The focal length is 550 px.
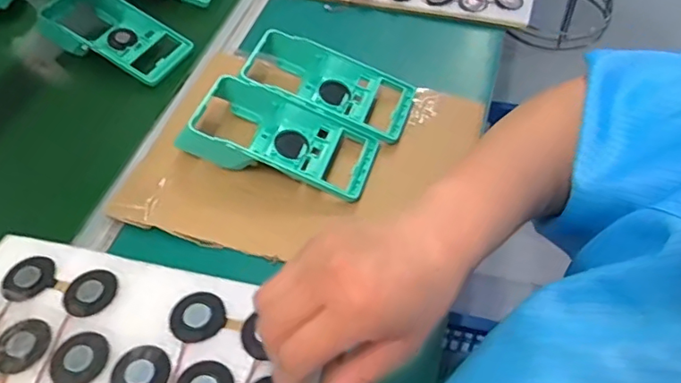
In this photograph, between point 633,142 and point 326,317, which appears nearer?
point 326,317

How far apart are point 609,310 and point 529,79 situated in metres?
1.830

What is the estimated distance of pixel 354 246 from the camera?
11.06 inches

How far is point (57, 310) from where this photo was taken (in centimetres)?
34.6

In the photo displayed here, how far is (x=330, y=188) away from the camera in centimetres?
51.4

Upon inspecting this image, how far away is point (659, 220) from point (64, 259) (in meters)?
0.356

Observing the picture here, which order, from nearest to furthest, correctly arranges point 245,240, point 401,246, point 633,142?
point 401,246 < point 633,142 < point 245,240

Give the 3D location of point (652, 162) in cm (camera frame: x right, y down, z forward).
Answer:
(17.5, -1.6, 30.6)

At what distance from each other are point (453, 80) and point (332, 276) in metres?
0.555

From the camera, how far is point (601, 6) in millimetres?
2043

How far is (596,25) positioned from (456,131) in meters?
1.796

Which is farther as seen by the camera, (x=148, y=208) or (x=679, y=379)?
(x=148, y=208)

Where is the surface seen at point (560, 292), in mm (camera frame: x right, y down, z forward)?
(117, 54, 292)

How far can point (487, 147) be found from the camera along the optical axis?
14.26 inches

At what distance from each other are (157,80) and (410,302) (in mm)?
499

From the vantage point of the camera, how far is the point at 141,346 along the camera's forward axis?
327 millimetres

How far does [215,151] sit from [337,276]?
0.289m

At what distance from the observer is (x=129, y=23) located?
2.282 ft

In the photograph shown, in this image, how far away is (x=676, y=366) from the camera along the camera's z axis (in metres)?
0.220

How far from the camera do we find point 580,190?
329mm

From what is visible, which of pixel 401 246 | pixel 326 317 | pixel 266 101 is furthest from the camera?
pixel 266 101

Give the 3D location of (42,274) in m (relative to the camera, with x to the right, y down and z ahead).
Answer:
(-0.198, 0.055, 0.364)

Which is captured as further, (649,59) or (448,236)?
(649,59)
